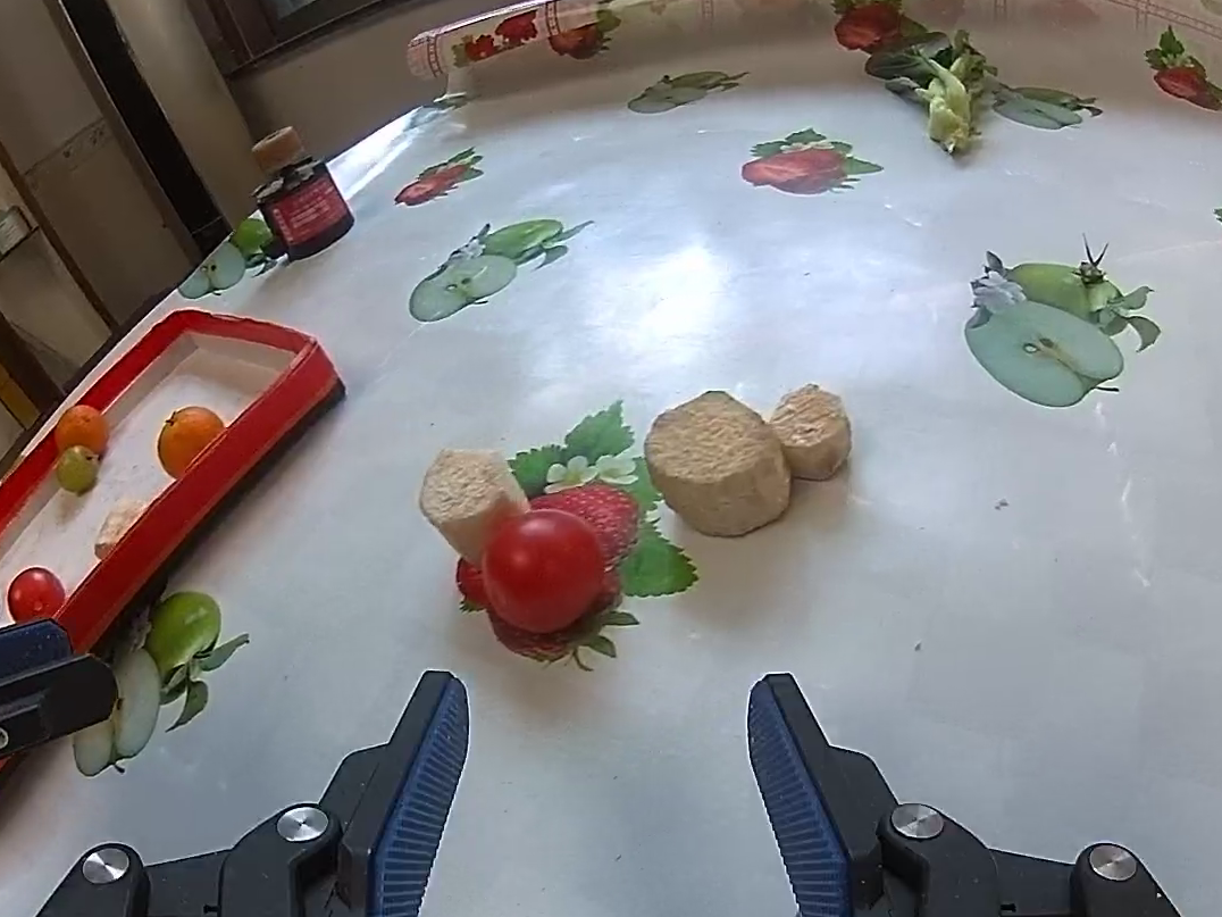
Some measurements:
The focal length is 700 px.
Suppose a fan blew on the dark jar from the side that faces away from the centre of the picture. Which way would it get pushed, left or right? right
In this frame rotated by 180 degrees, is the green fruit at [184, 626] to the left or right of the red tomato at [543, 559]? right
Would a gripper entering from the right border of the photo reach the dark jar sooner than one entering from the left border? no
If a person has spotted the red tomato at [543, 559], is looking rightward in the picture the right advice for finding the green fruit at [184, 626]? no
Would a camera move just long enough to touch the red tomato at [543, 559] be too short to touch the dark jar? yes
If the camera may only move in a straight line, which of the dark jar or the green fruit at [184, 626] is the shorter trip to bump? the green fruit
